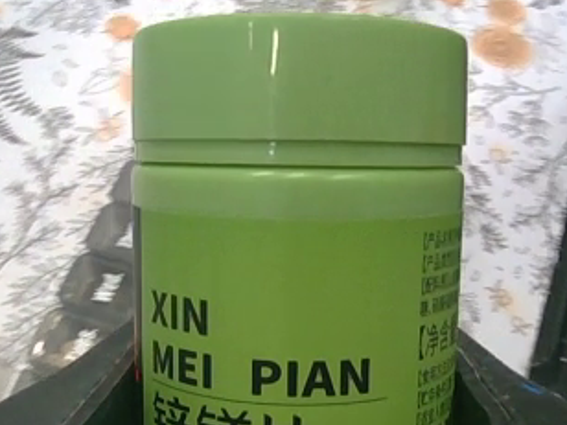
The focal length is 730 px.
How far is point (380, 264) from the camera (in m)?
0.088
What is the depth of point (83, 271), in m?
0.311
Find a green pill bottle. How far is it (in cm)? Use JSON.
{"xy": [300, 140], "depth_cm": 8.5}
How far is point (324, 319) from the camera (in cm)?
8.7
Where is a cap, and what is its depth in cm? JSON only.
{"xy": [247, 87], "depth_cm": 8.5}
